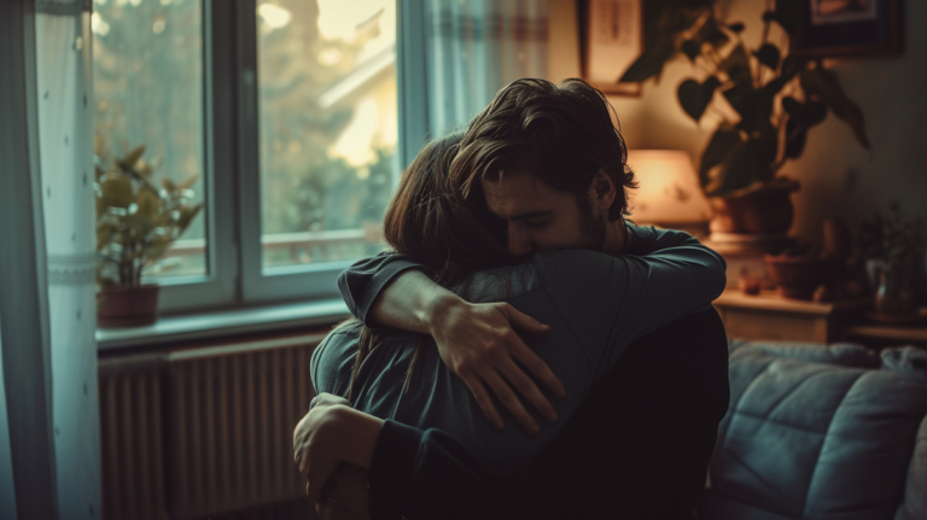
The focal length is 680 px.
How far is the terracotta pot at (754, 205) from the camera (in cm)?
266.4
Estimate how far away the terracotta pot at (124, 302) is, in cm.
214.3
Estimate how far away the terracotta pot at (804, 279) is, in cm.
249.8
